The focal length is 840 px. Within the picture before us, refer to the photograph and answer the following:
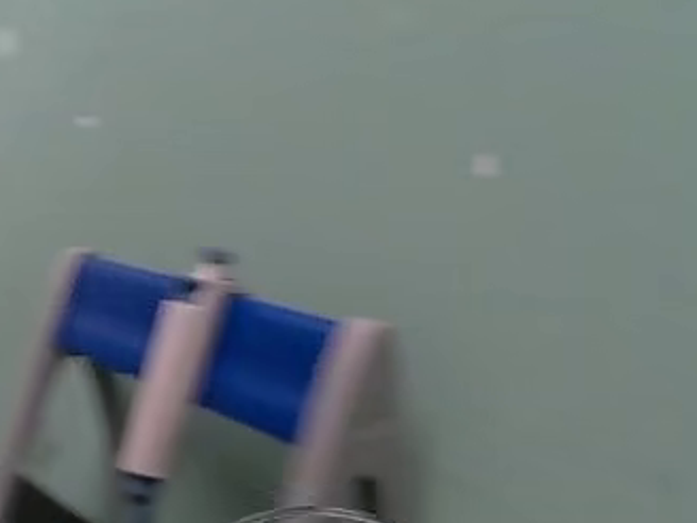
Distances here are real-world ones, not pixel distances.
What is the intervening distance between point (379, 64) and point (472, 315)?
0.551ft

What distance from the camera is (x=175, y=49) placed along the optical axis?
26.52 inches

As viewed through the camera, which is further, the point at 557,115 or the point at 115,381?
the point at 115,381

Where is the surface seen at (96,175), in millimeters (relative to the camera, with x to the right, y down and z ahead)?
(-227, -77, 747)

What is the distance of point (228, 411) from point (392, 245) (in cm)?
14.7

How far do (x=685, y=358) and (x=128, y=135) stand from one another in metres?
0.49

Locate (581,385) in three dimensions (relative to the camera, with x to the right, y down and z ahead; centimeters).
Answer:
(12.0, 6.5, 44.1)

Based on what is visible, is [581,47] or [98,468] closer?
[581,47]

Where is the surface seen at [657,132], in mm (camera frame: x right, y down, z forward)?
(145, -60, 419)

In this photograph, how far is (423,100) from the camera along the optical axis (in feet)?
1.68

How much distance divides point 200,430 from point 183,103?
25.9 cm

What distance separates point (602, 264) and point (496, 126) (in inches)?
3.88

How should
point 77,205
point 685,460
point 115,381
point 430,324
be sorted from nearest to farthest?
point 685,460, point 430,324, point 115,381, point 77,205

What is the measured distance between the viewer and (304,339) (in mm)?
444

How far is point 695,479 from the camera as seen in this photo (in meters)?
0.40

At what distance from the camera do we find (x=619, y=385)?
1.402ft

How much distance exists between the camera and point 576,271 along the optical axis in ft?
1.46

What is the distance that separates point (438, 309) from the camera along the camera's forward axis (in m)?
0.50

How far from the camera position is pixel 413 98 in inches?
20.34

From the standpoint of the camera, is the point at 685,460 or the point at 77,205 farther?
the point at 77,205

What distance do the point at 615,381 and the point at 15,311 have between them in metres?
0.64

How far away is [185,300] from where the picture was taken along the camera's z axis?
469 millimetres

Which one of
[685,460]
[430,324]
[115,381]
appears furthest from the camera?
[115,381]
